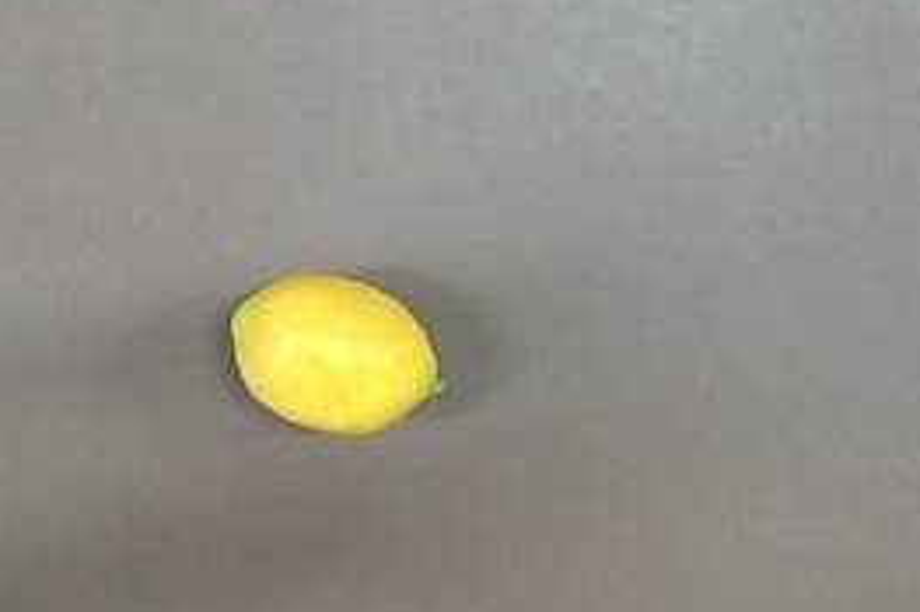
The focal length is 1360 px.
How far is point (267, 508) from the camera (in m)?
0.604
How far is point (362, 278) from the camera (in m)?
0.583
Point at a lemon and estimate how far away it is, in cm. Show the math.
Position in the image: (334, 354)
Endpoints: (253, 392), (410, 314)
Size in the image = sqrt((410 - 253)^2 + (392 - 314)^2) = 175 px
Actual size ≈ 7.1 cm
Depth = focal length * actual size / size in the image = 1360 * 7.1 / 175 = 55.2 cm
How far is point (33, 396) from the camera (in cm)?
60.2
